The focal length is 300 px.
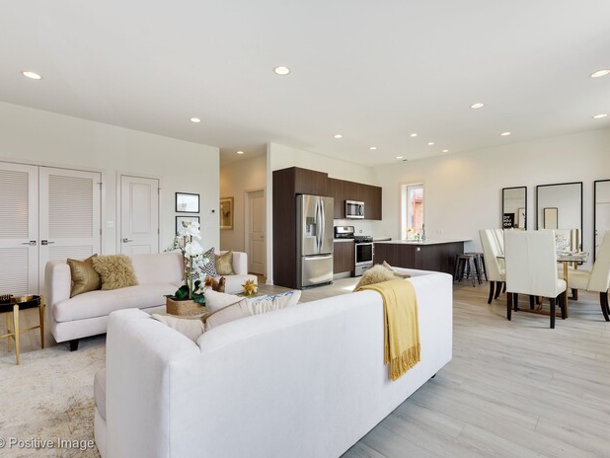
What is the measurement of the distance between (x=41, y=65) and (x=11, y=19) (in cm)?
76

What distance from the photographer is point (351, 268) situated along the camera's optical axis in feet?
22.6

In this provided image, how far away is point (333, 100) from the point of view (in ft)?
12.7

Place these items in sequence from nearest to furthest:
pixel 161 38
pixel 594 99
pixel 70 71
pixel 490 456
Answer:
1. pixel 490 456
2. pixel 161 38
3. pixel 70 71
4. pixel 594 99

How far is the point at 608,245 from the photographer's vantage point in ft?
12.1

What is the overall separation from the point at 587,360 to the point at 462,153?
5.13 meters

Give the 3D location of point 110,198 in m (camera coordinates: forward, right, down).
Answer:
(4.83, -3.13, -0.48)

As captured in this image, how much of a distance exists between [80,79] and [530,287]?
5.61m

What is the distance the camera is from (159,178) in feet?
17.5

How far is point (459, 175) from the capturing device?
683 cm

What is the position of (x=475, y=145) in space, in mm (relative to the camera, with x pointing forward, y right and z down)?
(6231, 3452, -1697)

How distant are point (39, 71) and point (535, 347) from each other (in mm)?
5619

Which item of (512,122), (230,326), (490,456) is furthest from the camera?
(512,122)

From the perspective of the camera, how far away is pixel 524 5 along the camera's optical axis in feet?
7.23

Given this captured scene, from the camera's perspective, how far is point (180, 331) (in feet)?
3.78

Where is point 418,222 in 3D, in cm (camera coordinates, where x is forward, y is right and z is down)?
(779, 287, -17)

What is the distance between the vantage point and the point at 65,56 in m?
2.82

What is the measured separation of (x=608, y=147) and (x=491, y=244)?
2.91 m

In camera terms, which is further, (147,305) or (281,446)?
(147,305)

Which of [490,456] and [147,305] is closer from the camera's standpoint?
[490,456]

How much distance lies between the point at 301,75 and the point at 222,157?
4.26 m

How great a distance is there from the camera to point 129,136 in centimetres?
499

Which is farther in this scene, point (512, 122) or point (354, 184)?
point (354, 184)
